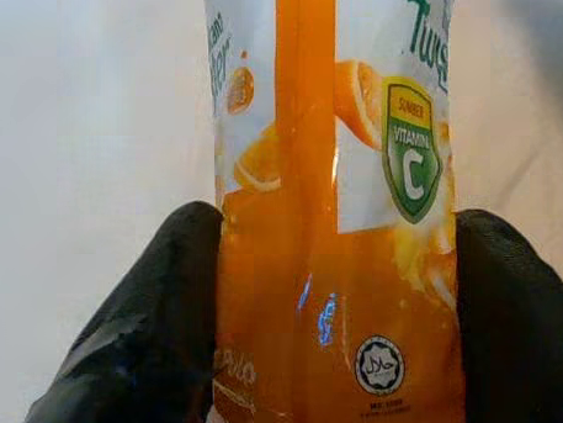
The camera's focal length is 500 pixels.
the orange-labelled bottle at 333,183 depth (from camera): 7.3 centimetres.
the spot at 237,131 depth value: 8.2 centimetres.
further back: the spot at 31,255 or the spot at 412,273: The spot at 31,255.
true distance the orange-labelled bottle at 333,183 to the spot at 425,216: 1.5 centimetres.
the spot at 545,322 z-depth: 6.4 centimetres.
